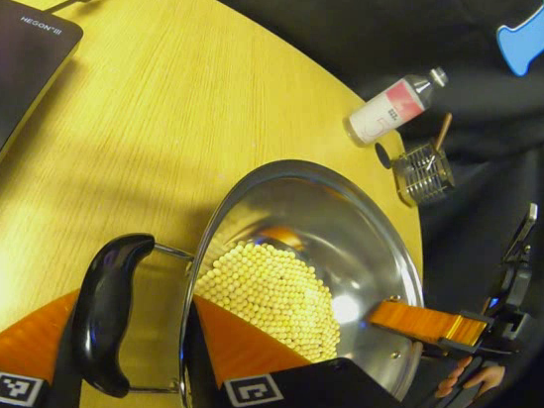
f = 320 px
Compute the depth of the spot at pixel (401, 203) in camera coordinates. 58.3 centimetres.
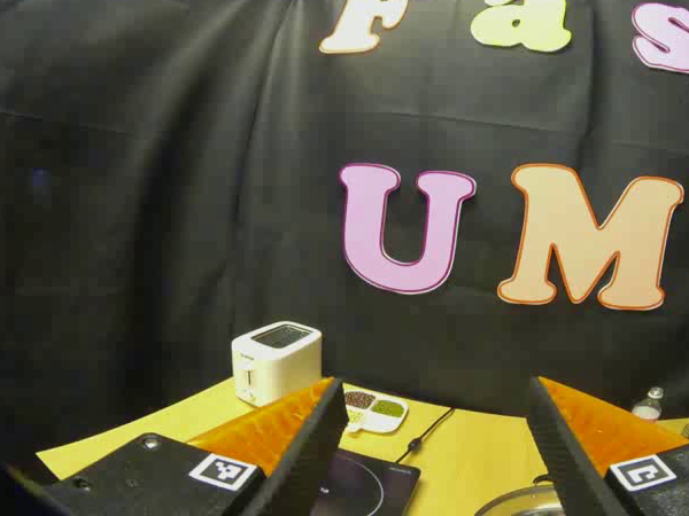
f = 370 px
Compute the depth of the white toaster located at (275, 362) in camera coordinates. 69.8 centimetres.
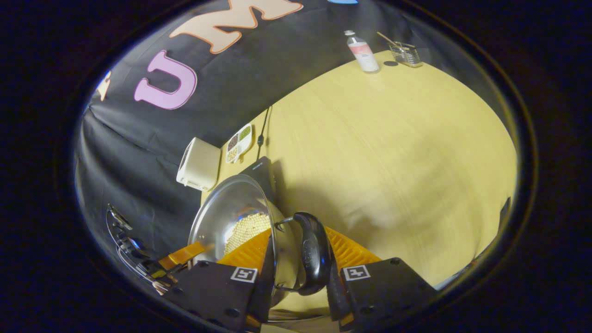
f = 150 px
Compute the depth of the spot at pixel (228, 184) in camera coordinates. 23.6 centimetres.
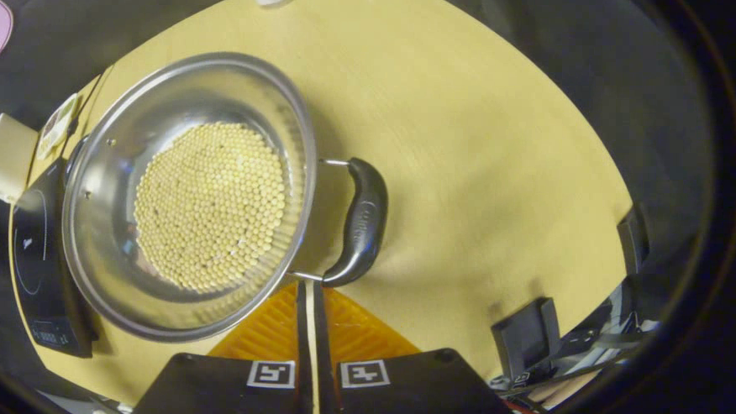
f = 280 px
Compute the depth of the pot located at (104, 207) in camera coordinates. 19.4 centimetres.
